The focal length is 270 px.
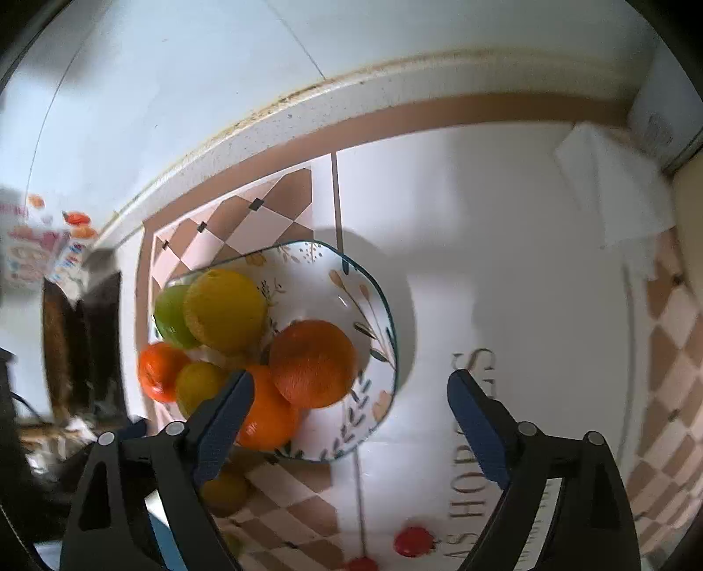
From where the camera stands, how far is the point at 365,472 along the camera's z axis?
179 mm

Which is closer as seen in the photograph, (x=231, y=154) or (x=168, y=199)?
(x=231, y=154)

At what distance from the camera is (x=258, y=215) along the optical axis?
236 millimetres

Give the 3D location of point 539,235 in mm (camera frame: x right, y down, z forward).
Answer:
(131, -44, 151)

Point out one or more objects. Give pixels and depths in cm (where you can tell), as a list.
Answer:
- white tissue [615,193]
- smaller yellow fruit [198,384]: 17.9 cm
- patterned plate [374,298]: 16.3 cm
- tangerine [156,369]: 20.1 cm
- green apple [169,309]: 19.1 cm

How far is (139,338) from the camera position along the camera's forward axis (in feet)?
1.003

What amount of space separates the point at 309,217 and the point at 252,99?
0.411 feet

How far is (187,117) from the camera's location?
178 mm

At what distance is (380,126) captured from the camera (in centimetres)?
19.9

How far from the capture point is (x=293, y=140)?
0.753 ft

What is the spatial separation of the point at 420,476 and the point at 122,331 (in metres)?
0.472

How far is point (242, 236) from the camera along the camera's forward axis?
240mm

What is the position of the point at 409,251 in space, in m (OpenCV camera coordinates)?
(0.042, -0.033, 0.184)

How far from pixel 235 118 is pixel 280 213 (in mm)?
110

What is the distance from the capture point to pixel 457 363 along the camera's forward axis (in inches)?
6.53

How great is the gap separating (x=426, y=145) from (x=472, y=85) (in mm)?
79

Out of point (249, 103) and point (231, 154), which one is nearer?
point (249, 103)
